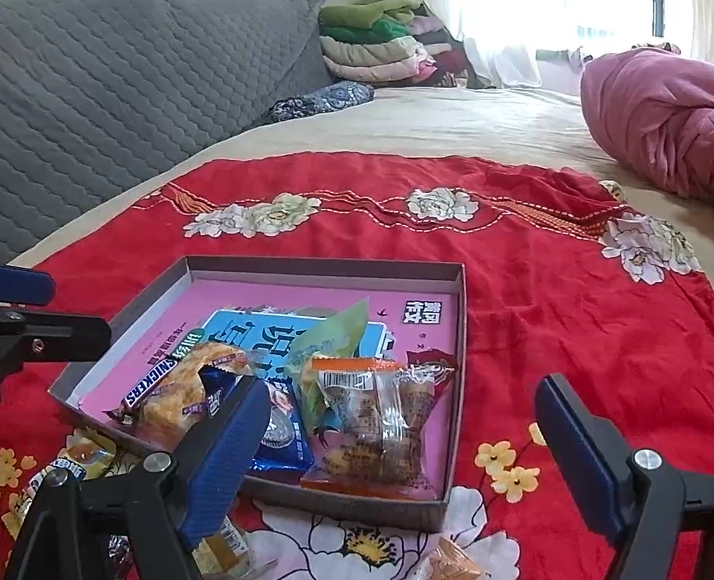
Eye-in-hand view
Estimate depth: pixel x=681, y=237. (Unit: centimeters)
Its depth is about 35.7 centimeters.

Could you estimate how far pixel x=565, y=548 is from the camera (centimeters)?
Looks like 14.2 centimeters.

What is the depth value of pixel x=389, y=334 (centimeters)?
Roughly 31.4 centimeters from the viewpoint.

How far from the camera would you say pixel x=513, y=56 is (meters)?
2.084 meters, roughly.

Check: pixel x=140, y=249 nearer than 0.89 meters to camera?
yes

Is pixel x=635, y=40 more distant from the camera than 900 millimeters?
yes

